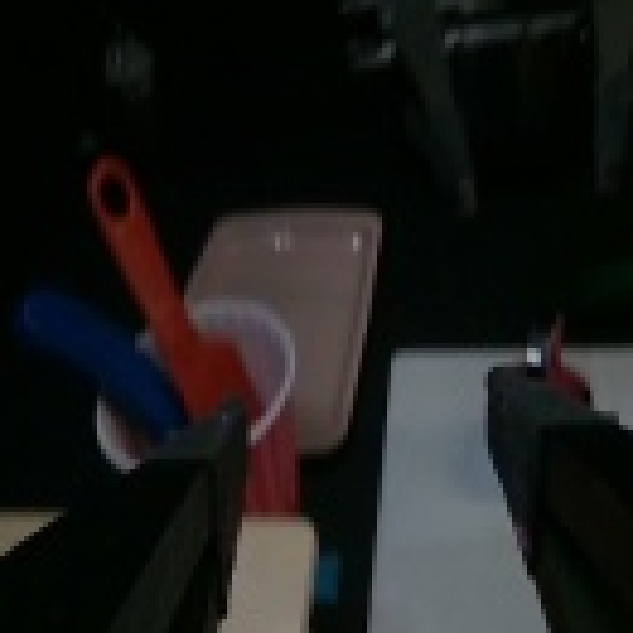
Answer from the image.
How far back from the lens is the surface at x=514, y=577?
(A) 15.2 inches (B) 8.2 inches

A

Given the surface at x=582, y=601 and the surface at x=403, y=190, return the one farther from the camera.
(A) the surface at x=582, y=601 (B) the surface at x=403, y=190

B

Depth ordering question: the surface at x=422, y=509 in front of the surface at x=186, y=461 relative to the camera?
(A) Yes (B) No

B

